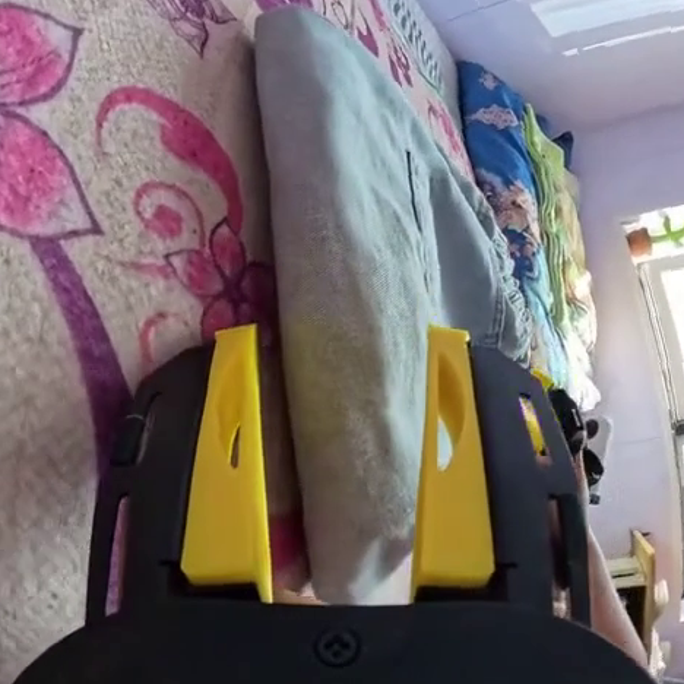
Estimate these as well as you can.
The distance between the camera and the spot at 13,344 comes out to 91 mm.
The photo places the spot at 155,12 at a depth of 149 mm.
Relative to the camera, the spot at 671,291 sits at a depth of 1230 mm.
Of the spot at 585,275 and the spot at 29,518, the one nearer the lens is the spot at 29,518.
